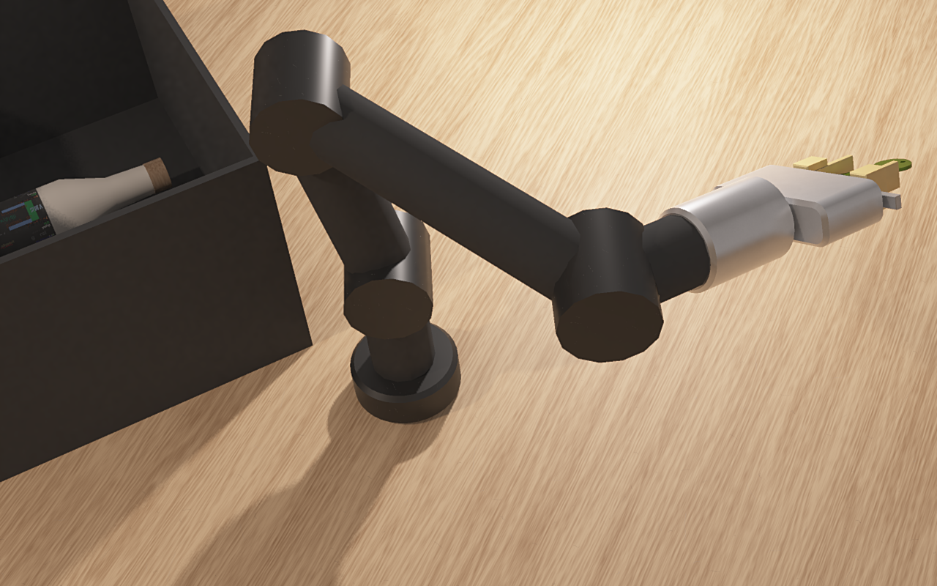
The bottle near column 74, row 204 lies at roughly 1.37 metres from the camera.
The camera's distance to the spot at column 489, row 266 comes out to 1.35 metres.
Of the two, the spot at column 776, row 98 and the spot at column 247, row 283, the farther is the spot at column 776, row 98.
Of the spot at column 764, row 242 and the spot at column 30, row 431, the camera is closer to the spot at column 764, row 242.
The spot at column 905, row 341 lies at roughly 1.24 metres from the camera.
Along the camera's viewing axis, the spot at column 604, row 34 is 1.55 metres out.
